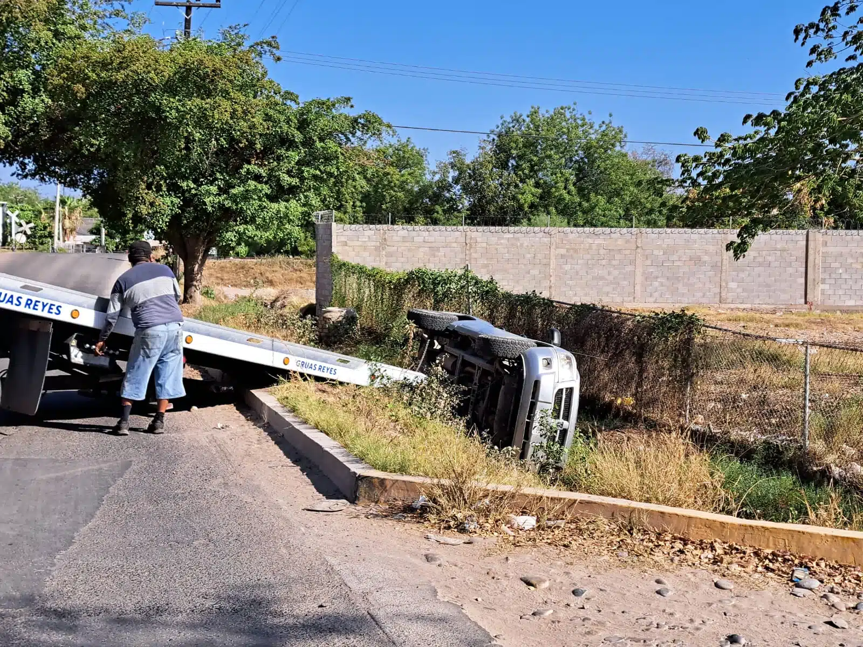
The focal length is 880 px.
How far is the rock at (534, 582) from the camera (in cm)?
499.2
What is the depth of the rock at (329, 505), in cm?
648.4
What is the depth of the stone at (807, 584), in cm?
518.0
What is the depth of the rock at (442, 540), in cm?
569.5
